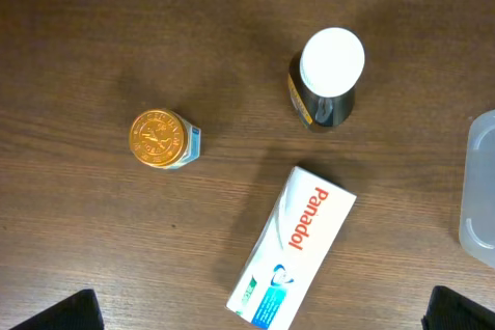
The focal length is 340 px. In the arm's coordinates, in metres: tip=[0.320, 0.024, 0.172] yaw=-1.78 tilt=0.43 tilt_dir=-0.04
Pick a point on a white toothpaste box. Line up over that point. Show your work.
White toothpaste box: at (312, 205)
Where the gripper would land: (281, 226)
Offset right in the image ≈ 0.023 m
Offset up in the image ≈ 0.016 m
Image right, in the arm's axes = (cos(yaw), sin(yaw)) = (cos(-1.78), sin(-1.78)) = (-0.208, -0.978)
Image up, in the arm's axes = (-sin(yaw), cos(yaw)) = (0.978, -0.208)
Move = offset right · image right + offset up · image up = 0.023 · (-0.208, -0.978) + 0.016 · (0.978, -0.208) = (0.011, -0.026) m
New position = tip + move = (0.320, 0.024) + (0.011, -0.026) = (0.331, -0.002) m
Length of the move = √(0.011² + (-0.026)²) = 0.028 m
Lined up to begin with (within 0.02 m)? 0.028 ≥ 0.02, so no
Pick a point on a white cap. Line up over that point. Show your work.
White cap: at (333, 52)
Where the gripper would land: (281, 226)
Offset right in the image ≈ 0.026 m
Offset up in the image ≈ 0.098 m
Image right, in the arm's axes = (cos(yaw), sin(yaw)) = (cos(-1.78), sin(-1.78)) = (-0.208, -0.978)
Image up, in the arm's axes = (-sin(yaw), cos(yaw)) = (0.978, -0.208)
Move = offset right · image right + offset up · image up = 0.026 · (-0.208, -0.978) + 0.098 · (0.978, -0.208) = (0.090, -0.046) m
New position = tip + move = (0.320, 0.024) + (0.090, -0.046) = (0.410, -0.022) m
Length of the move = √(0.090² + (-0.046)²) = 0.101 m
Lined up to begin with (within 0.02 m)? 0.101 ≥ 0.02, so no
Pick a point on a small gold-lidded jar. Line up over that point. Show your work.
Small gold-lidded jar: at (165, 139)
Where the gripper would land: (281, 226)
Offset right in the image ≈ -0.078 m
Offset up in the image ≈ 0.061 m
Image right, in the arm's axes = (cos(yaw), sin(yaw)) = (cos(-1.78), sin(-1.78)) = (-0.208, -0.978)
Image up, in the arm's axes = (-sin(yaw), cos(yaw)) = (0.978, -0.208)
Move = offset right · image right + offset up · image up = -0.078 · (-0.208, -0.978) + 0.061 · (0.978, -0.208) = (0.076, 0.064) m
New position = tip + move = (0.320, 0.024) + (0.076, 0.064) = (0.396, 0.088) m
Length of the move = √(0.076² + 0.064²) = 0.099 m
Lined up to begin with (within 0.02 m)? 0.099 ≥ 0.02, so no
